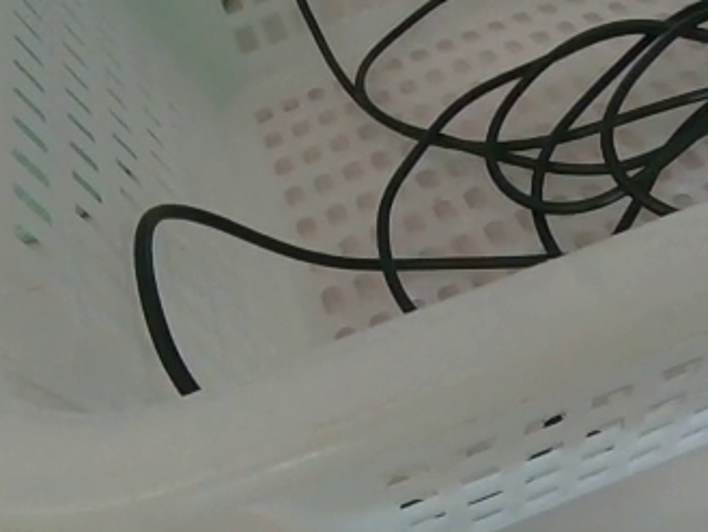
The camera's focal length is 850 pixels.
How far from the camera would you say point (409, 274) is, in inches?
~8.8 inches

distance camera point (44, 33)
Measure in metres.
~0.183 metres

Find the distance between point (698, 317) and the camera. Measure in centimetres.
~7.5 centimetres

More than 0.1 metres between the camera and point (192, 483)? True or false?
False

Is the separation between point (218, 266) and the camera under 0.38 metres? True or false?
True

